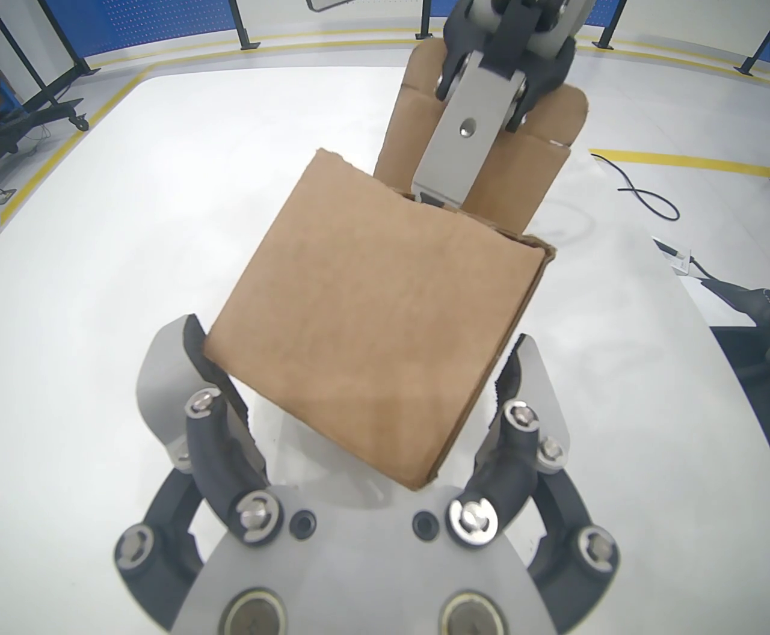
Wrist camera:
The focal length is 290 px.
<question>What's the minimum gripper opening that fits around the carton in centimetres? Reply in plain English.</question>
<answer>The carton has a width of 8.9 centimeters.</answer>
<question>Need depth of the carton from the camera. Measure in centimetres. Reply in plain English.</question>
<answer>The carton lies at roughly 9.5 centimeters from the camera.</answer>
